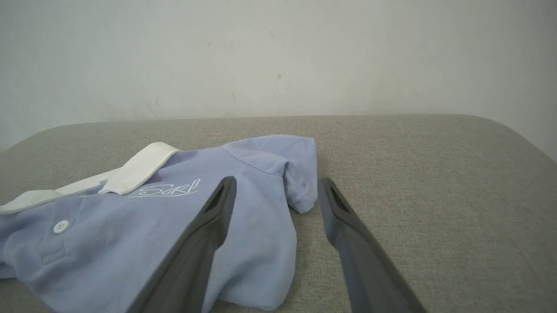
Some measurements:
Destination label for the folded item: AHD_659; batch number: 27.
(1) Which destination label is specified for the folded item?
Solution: AHD_659
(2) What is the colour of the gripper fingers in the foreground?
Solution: The gripper fingers are black or dark grey.
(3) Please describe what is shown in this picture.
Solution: A light blue garment with a white collar lies loosely on a grey-brown surface in front of a pale wall, with two dark gripper fingers visible in the foreground.
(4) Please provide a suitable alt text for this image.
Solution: A crumpled light blue garment with a white collar lies before two gripper fingers.
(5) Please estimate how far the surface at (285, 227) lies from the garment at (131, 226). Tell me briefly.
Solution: Approximately 13.0 cm.
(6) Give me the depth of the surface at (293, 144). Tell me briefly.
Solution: Somewhere near 26.6 cm.
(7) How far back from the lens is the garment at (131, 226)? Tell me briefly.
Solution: 17.9 cm or so.
